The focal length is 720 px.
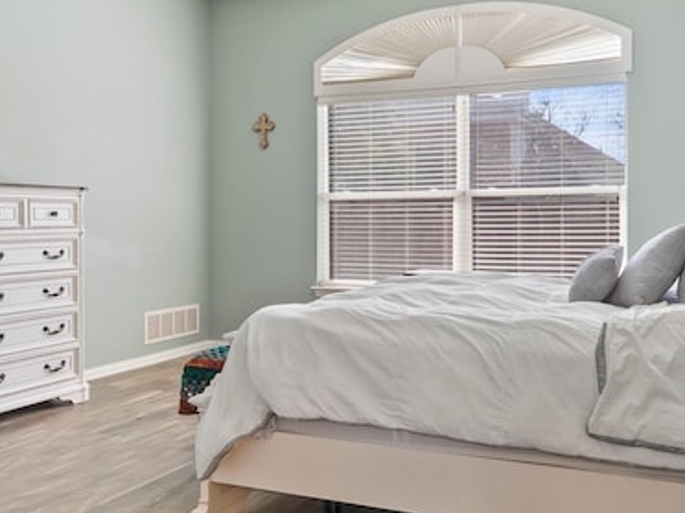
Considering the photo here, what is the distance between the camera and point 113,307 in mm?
5075

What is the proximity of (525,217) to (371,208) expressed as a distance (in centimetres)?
118

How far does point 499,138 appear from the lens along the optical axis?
492 centimetres

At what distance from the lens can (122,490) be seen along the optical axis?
2918 millimetres

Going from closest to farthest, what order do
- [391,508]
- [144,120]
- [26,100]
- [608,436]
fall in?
[608,436]
[391,508]
[26,100]
[144,120]

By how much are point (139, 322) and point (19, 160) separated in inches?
56.7

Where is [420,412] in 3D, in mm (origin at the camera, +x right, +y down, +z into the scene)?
(236, 466, 2161)

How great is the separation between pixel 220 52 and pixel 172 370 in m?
2.54

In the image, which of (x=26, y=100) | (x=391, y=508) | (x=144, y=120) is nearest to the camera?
(x=391, y=508)

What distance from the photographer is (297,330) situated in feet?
7.77

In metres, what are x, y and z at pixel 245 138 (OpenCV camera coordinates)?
(-0.76, -0.94, 5.79)

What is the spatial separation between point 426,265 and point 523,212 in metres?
0.81

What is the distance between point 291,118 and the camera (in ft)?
18.4

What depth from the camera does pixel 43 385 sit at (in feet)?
13.6

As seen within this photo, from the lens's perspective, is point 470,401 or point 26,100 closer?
point 470,401

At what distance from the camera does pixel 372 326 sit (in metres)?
2.30

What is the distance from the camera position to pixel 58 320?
4232 mm

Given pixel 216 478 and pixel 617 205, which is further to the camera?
pixel 617 205

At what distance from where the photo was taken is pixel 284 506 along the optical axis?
2.72 m

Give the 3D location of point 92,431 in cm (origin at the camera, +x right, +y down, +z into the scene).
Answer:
(-124, 87, 374)

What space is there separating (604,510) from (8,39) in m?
4.05

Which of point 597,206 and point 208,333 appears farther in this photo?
point 208,333

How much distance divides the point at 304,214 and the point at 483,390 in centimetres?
362
